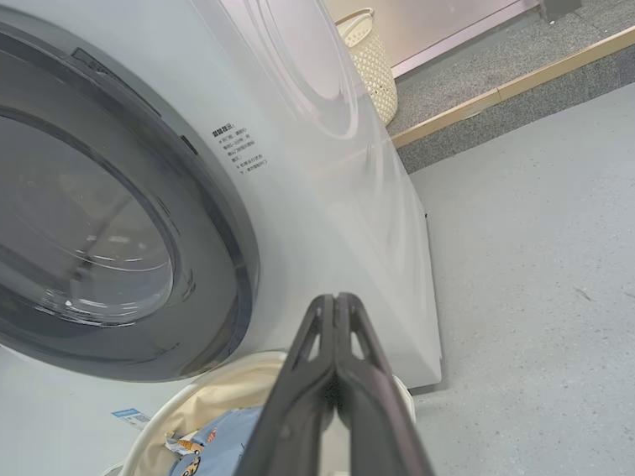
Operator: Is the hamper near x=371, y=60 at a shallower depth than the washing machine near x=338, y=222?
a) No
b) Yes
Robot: a
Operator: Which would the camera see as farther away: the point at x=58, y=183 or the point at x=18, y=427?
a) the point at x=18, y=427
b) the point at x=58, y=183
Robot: a
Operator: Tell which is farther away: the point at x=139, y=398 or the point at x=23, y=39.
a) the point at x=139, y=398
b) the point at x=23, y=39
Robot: a
